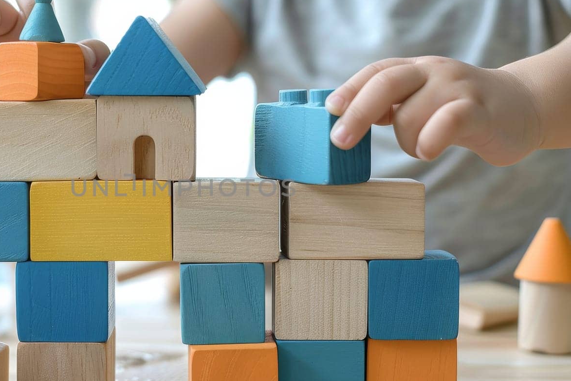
Quick one: depth of the toy block tower? Reply in plain English. Along the camera's viewing axis, the toy block tower is 50 cm out.
Tell me how far into the scene the yellow rectangular block at <101, 221> sits, measured from the camera. Reply in plain English. Looking through the camera, the yellow rectangular block at <101, 221> is about 50 cm away.
Q: distance between the wooden building block at <355, 221> and the yellow rectangular block at <101, 221>? Reply in plain English. The vector from the wooden building block at <355, 221> to the yellow rectangular block at <101, 221> has a length of 12 cm.
